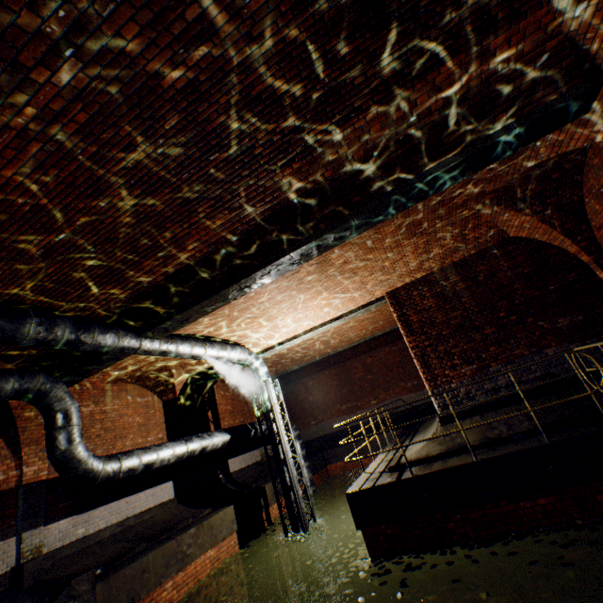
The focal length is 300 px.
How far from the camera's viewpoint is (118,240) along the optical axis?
4477 mm

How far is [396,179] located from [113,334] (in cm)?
599

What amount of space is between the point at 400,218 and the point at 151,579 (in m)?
9.56

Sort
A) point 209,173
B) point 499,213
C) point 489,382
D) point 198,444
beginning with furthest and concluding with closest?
1. point 198,444
2. point 489,382
3. point 499,213
4. point 209,173

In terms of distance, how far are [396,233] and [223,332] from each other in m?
5.65

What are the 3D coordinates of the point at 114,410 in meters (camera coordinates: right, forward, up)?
(-6.19, 9.98, -3.60)

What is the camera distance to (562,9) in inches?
128

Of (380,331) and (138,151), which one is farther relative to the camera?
(380,331)

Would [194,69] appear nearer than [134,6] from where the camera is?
No

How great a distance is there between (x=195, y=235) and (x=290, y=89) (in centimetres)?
250

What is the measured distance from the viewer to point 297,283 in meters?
7.57

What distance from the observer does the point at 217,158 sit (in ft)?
12.3

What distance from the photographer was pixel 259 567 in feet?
31.4

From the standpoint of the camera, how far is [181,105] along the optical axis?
3070 millimetres

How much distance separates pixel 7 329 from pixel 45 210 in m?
2.26

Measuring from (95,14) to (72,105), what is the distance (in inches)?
32.7

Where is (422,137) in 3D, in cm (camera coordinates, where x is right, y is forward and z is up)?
(168, 418, 228)

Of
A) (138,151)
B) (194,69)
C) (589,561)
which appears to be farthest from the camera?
(589,561)

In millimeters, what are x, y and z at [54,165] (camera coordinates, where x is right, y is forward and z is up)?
(-2610, 3182, 1437)

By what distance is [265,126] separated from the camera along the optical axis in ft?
11.7

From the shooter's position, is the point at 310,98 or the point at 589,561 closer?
the point at 310,98

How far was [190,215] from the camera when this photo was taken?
443 cm

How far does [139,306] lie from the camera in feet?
19.5
